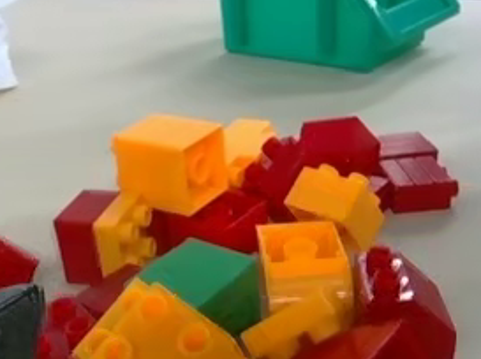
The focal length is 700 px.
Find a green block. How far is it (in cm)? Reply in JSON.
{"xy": [217, 280], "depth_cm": 22.6}
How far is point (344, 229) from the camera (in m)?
0.263
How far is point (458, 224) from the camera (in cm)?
32.1
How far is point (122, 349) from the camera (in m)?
0.191
